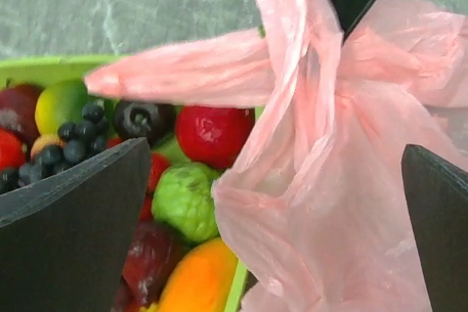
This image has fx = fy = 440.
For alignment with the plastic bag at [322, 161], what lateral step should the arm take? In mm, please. Right by 19 millimeters
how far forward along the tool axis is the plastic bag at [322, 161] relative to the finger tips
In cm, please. 2.5 centimeters
